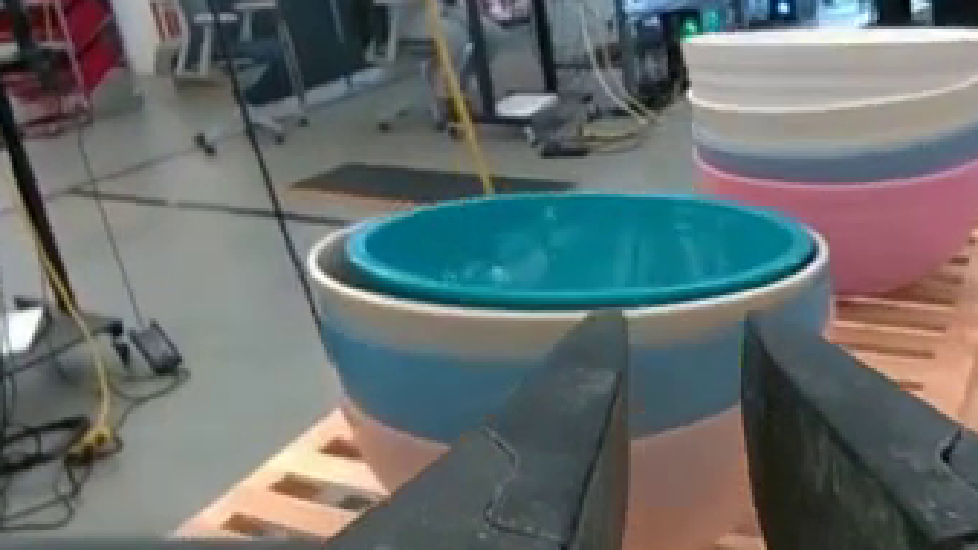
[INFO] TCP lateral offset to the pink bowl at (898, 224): Right: 11.9 centimeters
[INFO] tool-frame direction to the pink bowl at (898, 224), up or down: Down
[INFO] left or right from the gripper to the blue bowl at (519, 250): Left
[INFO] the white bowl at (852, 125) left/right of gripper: Right
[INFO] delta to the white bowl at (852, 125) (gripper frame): Right: 9.3 centimeters, down: 4.9 centimeters, forward: 28.9 centimeters
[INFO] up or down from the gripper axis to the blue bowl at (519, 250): Down
